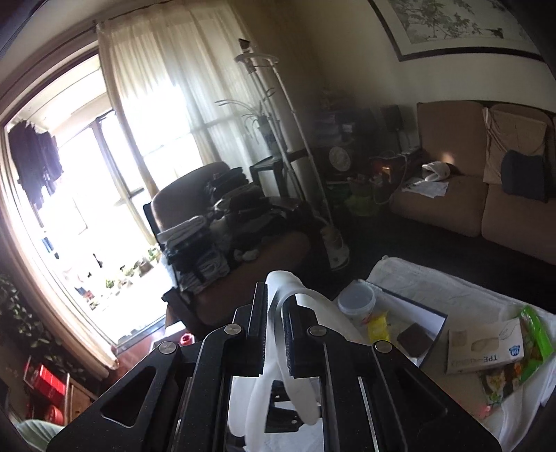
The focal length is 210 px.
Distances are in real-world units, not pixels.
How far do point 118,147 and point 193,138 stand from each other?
1.555 meters

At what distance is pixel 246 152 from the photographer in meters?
1.558

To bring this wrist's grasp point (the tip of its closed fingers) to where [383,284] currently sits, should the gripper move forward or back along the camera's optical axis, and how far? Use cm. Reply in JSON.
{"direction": "forward", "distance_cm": 54.0}

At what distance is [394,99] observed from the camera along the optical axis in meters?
1.360

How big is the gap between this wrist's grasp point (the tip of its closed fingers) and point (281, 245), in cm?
99.7

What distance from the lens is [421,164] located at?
1268 mm

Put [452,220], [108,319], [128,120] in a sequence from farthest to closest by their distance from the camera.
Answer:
[108,319]
[128,120]
[452,220]

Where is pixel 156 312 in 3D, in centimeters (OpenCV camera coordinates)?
(-122.9, 84.6, 188.8)

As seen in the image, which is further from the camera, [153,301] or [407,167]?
[153,301]

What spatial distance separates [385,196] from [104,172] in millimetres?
3047

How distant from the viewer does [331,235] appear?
4.755 ft

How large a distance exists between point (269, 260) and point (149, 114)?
1316mm

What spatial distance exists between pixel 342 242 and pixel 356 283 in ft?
3.055

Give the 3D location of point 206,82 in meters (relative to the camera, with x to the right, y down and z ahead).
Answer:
(-0.508, -1.136, 1.286)

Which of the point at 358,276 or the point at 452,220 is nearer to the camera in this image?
the point at 452,220

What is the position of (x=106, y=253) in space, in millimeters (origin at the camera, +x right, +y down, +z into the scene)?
(-2264, 290, 2240)

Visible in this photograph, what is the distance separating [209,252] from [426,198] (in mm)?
1217

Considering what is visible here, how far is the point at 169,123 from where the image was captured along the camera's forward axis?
1295 mm

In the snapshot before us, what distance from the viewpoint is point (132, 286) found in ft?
7.991

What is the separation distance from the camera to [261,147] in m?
1.480

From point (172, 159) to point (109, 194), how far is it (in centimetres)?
155.5

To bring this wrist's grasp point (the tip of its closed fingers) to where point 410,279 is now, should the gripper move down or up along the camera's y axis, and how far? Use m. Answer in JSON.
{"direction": "down", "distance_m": 0.128}

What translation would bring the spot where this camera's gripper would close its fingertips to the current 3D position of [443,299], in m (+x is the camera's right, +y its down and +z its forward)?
(0.530, 0.174, 0.361)

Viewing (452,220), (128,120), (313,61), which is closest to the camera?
(452,220)

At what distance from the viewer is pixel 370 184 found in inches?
54.75

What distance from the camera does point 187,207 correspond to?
1.324 m

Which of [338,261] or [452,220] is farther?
[338,261]
